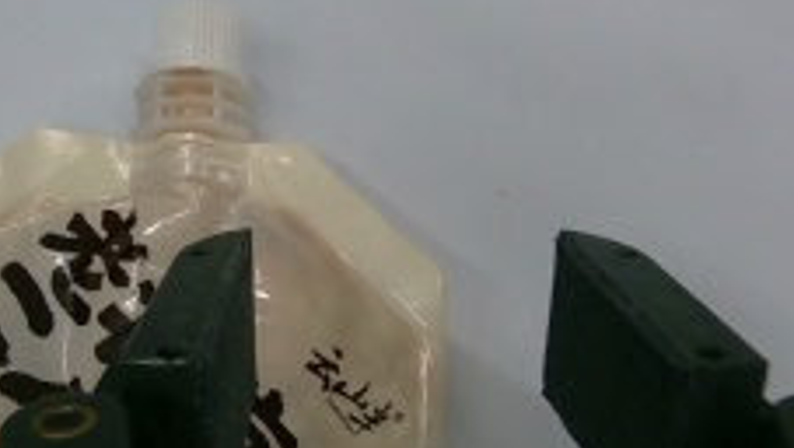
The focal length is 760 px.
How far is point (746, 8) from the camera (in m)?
0.173
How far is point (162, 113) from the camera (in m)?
0.148
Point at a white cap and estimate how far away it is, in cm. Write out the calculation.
Pixel: (197, 22)
Opposite edges: (158, 30), (241, 43)
Apparent span = √((241 - 158)² + (43 - 30)²) = 84 px
Real span ≈ 1.8 cm
Distance = focal length · real span / apparent span = 760 · 1.8 / 84 = 16.3 cm
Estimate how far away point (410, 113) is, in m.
0.156
